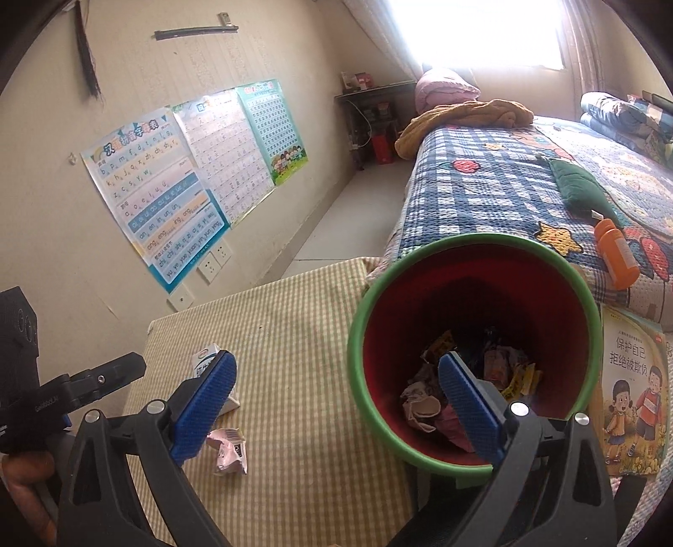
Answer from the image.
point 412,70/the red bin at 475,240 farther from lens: point 412,70
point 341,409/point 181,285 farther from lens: point 181,285
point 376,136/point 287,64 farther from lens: point 376,136
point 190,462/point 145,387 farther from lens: point 145,387
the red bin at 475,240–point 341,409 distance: 25.1 cm
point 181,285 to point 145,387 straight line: 49.6 cm
